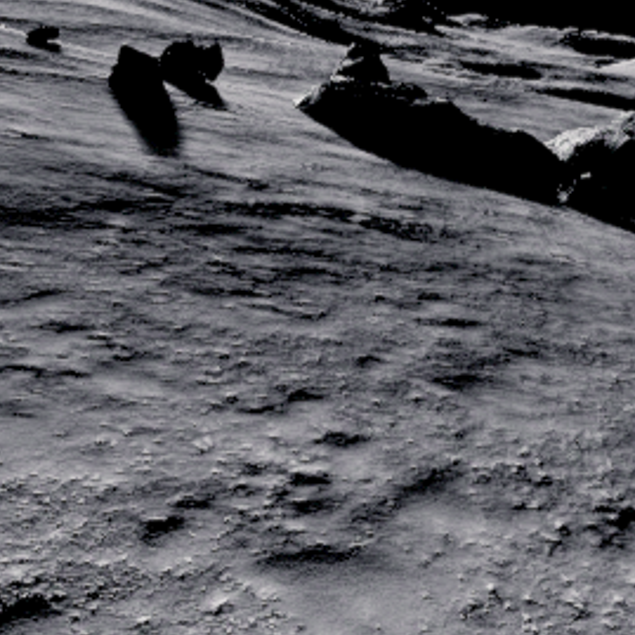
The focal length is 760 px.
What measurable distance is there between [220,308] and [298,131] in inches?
539

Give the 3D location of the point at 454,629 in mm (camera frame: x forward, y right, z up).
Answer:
(6579, 1203, -2595)

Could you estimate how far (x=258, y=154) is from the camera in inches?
788

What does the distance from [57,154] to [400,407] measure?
11.0 metres

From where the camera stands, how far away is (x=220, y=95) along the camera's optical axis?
27182 mm

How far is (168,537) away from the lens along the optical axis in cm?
733

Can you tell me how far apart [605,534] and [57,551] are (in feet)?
17.0

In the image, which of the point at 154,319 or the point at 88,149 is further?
the point at 88,149

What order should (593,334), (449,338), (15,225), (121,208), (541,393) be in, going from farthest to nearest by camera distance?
1. (121,208)
2. (15,225)
3. (593,334)
4. (449,338)
5. (541,393)

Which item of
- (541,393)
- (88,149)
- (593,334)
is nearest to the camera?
(541,393)

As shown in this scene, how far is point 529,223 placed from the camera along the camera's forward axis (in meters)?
18.6

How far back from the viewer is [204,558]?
23.4 ft

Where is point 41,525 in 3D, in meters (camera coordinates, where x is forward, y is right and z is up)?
(7.33, -2.27, -1.73)

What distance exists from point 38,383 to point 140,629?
386cm

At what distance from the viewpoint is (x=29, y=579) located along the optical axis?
6.77 metres

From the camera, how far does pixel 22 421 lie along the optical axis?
8716mm

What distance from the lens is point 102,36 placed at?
2900 inches

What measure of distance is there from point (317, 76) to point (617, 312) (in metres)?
62.6

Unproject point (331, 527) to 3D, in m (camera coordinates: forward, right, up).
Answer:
(7.62, 0.21, -1.98)

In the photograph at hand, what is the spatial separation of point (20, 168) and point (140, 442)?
954cm

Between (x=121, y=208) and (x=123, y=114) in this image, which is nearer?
(x=121, y=208)

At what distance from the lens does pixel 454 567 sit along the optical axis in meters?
7.25

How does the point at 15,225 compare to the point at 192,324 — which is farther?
the point at 15,225
